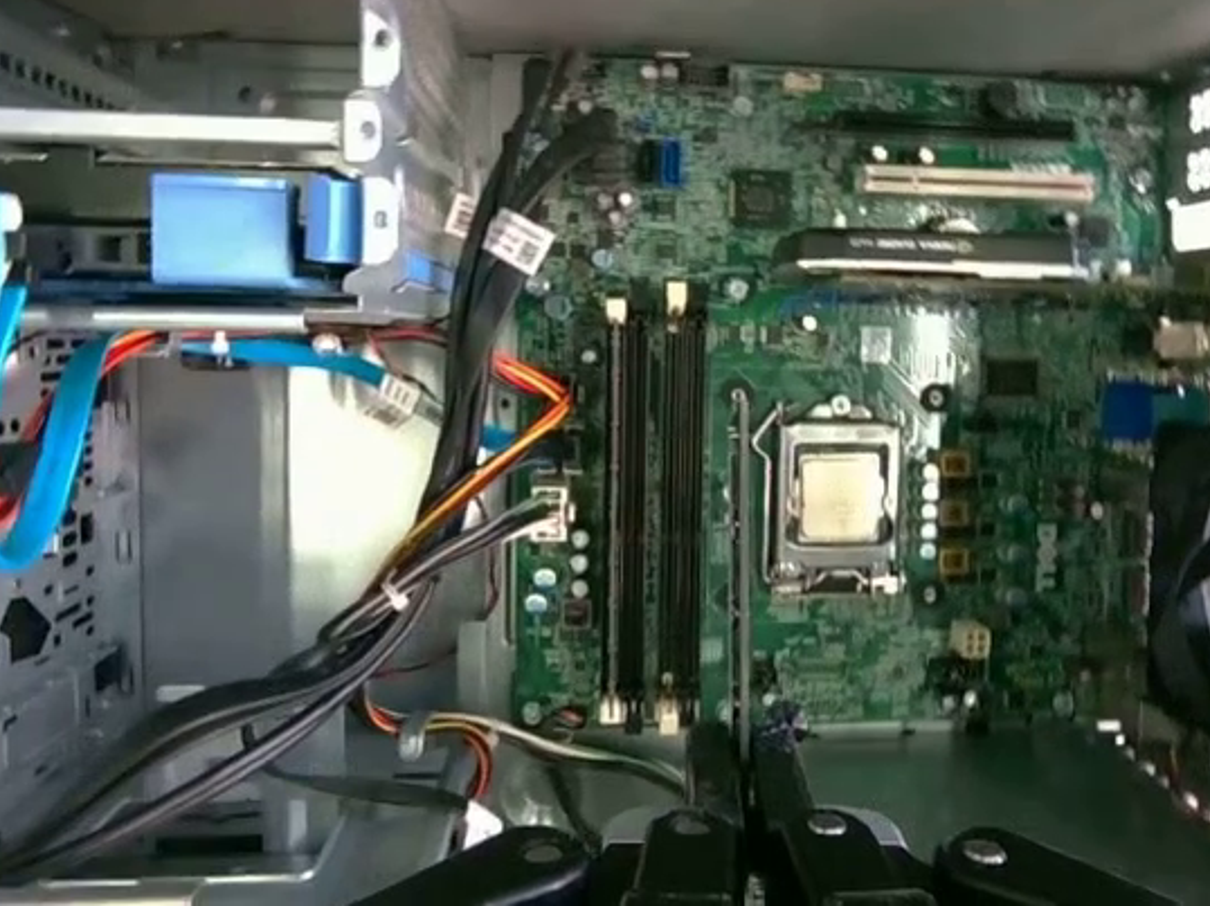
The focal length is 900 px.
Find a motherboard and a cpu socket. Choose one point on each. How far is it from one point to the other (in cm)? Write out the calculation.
Motherboard: at (963, 405), depth ≈ 33.6 cm
Cpu socket: at (840, 466), depth ≈ 32.7 cm
Difference in the image plane ≈ 5.3 cm
Depth difference = 33.6 − 32.7 = 0.9 cm
Total distance = √(difference in the image plane² + depth difference²) = √(5.3² + 0.9²) = 5.4 cm
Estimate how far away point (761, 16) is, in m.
0.281
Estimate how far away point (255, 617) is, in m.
0.336
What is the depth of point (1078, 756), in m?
0.328
